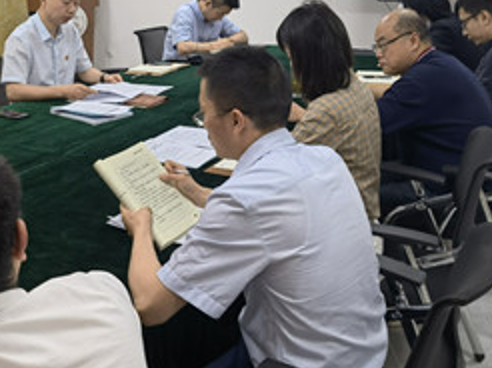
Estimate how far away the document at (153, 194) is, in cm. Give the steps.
Endpoints: (112, 155), (181, 239)
Physical size ~ 30.5 cm
Apparent size = sqrt((181 - 112)**2 + (239 - 155)**2) = 109 px
Focal length ~ 700 px
Distance = focal length * physical size / apparent size = 700 * 30.5 / 109 = 195.9 cm
